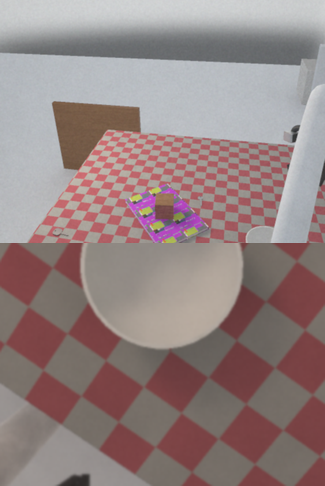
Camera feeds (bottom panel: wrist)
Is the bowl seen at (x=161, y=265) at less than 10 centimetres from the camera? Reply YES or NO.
NO
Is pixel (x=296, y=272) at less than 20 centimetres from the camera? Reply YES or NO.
NO
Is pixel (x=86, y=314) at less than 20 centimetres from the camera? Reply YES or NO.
NO
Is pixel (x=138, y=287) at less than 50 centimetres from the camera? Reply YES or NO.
YES
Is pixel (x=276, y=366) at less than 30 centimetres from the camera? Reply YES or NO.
NO
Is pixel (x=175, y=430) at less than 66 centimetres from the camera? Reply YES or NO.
YES
